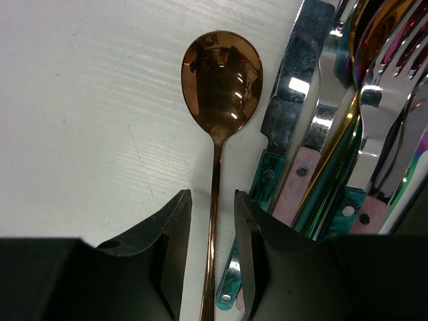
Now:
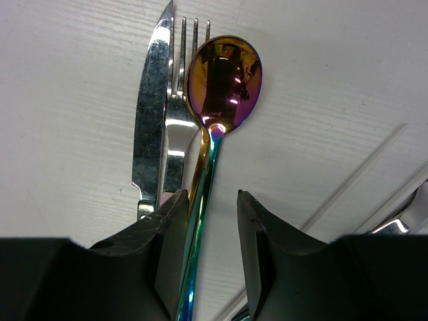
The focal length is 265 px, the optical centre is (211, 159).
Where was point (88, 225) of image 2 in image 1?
[194, 172]
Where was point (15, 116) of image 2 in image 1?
[128, 26]
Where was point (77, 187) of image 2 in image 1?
[191, 126]
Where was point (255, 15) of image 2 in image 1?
out of view
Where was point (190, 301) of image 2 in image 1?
hidden
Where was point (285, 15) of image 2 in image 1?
out of view
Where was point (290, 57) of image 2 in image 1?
out of view
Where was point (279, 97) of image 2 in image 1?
out of view
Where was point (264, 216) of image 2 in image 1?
on the gripper
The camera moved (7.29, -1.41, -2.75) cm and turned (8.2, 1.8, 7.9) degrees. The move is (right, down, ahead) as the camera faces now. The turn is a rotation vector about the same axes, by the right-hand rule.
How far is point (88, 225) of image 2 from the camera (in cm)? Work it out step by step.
In image 1: (194, 172)
Lens distortion: small
Without the rotation = (194, 172) rotated by (-8.2, -1.8, -7.9) degrees = (190, 213)
Parallax in x = 190 - 88 = 102 px
Pixels from centre = 190 - 211 = -21 px
Depth = (focal length * move right - pixels from centre * move ahead) / parallax = (265 * 7.29 - (-21) * (-2.75)) / 102 = (1931.85 - 57.75) / 102 = 1874.1 / 102 = 18.4 cm
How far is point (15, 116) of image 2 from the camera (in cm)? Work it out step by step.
In image 1: (128, 26)
Lens distortion: small
Without the rotation = (128, 26) rotated by (-8.2, -1.8, -7.9) degrees = (109, 82)
Parallax in x = 109 - 15 = 94 px
Pixels from centre = 109 - 211 = -102 px
Depth = (focal length * move right - pixels from centre * move ahead) / parallax = (265 * 7.29 - (-102) * (-2.75)) / 94 = (1931.85 - 280.5) / 94 = 1651.35 / 94 = 17.6 cm
